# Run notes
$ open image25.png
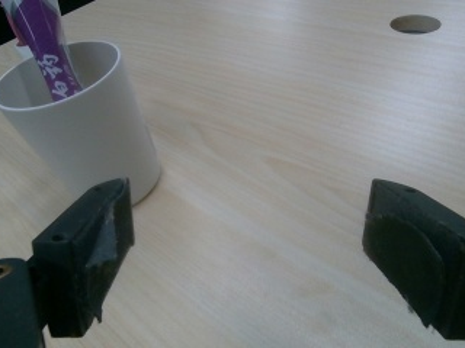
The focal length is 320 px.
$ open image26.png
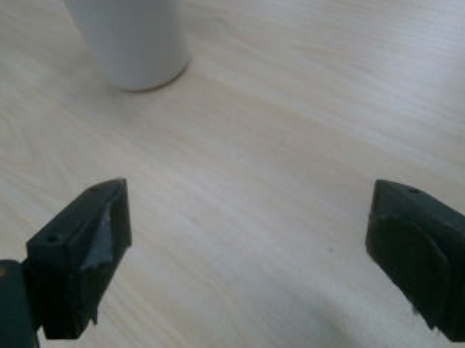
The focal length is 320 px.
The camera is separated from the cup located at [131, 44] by 202 mm.
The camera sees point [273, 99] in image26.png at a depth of 214 mm.
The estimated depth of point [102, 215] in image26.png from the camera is 79 mm.
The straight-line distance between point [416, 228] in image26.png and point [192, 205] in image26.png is 113 mm.
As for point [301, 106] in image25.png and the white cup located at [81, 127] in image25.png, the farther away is point [301, 106] in image25.png.
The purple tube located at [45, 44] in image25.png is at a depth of 169 mm.
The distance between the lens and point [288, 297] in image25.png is 173 mm.
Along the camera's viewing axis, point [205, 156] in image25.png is 258 mm out.
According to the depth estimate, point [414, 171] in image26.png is 169 mm from the camera.
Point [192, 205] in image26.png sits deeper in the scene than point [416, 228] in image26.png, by 91 mm.
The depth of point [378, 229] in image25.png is 93 mm.
